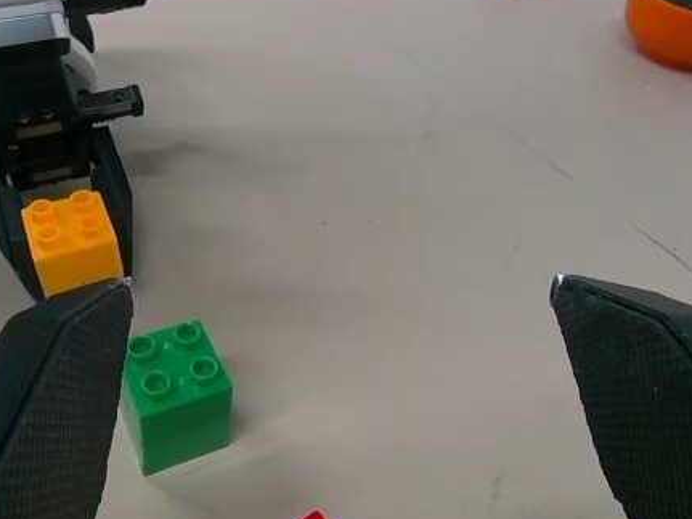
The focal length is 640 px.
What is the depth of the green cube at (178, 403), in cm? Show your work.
True size: about 4.4 cm
Opposite edges: (153, 333), (197, 456)
Size in the image = sqrt((197 - 153)^2 + (456 - 333)^2) = 131 px
Depth = focal length * true size / size in the image = 640 * 4.4 / 131 = 21.5 cm
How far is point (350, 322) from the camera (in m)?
0.270
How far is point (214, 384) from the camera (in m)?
0.200
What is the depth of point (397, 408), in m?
0.240
